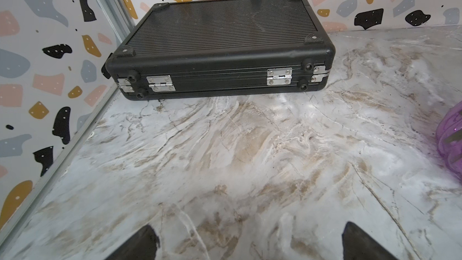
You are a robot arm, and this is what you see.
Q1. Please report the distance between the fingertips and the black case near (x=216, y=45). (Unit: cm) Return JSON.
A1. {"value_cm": 22.3}

